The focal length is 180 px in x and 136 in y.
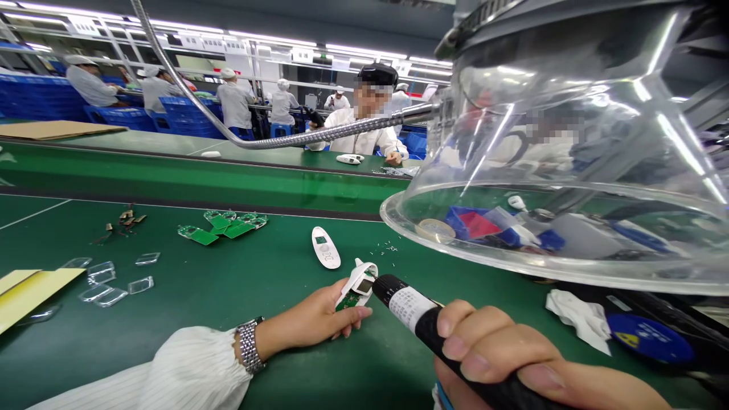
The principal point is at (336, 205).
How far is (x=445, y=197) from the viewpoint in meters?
0.742

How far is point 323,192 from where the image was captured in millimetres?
931

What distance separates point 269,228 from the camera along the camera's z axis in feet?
1.251

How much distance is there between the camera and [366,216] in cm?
75.7

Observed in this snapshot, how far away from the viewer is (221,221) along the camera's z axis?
1.233 feet

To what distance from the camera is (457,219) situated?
1.340 ft

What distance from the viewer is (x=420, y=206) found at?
730mm

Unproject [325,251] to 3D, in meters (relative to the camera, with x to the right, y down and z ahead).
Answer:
(-0.021, 0.119, 0.347)

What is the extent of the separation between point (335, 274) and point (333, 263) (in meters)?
0.024

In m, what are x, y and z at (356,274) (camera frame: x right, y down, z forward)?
(0.026, 0.118, 0.229)

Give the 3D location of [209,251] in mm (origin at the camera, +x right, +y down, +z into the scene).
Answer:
(-229, 112, 322)

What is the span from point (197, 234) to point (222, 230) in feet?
0.140

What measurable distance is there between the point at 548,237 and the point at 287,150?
1049 millimetres

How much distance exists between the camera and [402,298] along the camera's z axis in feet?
0.512

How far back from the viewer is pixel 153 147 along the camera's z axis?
0.726 m
